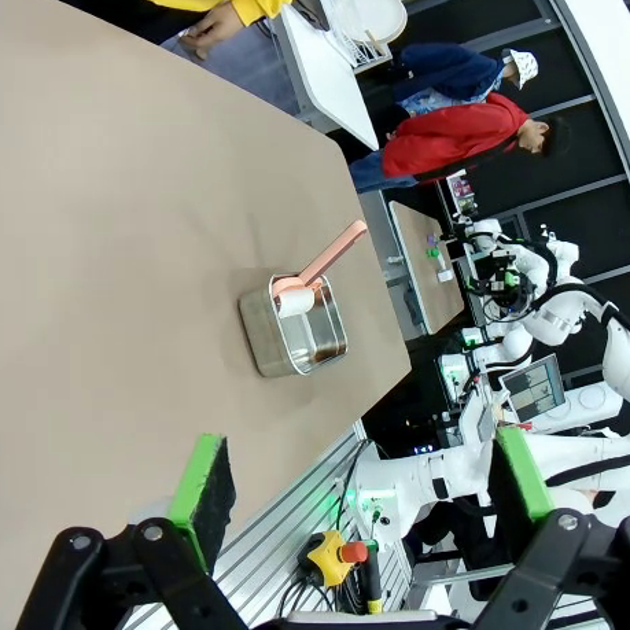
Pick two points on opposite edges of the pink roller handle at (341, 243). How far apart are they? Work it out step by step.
Physical span: about 10.7 cm
Edge pixels: (302, 281), (364, 222)
Span in pixels = sqrt((364 - 302)^2 + (281 - 222)^2) = 86 px
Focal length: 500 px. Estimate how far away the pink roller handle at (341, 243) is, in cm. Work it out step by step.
Distance = focal length * physical span / span in pixels = 500 * 10.7 / 86 = 62.2 cm
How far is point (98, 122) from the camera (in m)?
0.438
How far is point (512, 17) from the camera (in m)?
3.923
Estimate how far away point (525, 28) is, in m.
3.892
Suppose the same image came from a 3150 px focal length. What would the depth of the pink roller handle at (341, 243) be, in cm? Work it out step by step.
Distance = focal length * physical span / span in pixels = 3150 * 10.7 / 86 = 391.9 cm
